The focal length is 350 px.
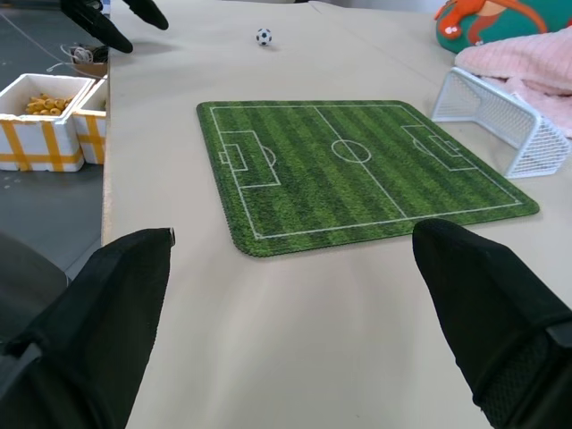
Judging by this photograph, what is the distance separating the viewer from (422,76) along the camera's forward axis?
483 mm

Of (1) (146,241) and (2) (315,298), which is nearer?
(1) (146,241)

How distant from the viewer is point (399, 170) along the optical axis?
0.923 ft

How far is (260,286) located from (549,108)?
17.66 inches

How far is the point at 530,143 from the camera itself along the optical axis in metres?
0.276

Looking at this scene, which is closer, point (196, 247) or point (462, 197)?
point (196, 247)

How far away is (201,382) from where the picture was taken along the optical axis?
0.139 m

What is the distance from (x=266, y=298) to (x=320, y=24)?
0.615m

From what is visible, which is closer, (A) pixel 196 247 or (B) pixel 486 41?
(A) pixel 196 247

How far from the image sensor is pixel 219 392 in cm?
13.6

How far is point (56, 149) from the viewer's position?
52.66 inches

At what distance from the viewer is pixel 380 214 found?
233 mm

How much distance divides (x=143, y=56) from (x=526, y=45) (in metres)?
0.500

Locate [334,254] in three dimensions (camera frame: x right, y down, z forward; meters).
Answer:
(0.030, 0.023, 0.203)

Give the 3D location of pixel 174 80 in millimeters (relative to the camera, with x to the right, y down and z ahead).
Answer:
(-113, -140, 369)

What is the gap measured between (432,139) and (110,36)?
1.197 feet

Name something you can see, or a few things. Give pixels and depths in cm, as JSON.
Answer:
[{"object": "goal", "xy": [500, 120], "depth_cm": 33.7}]

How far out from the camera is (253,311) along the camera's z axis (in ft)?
0.550
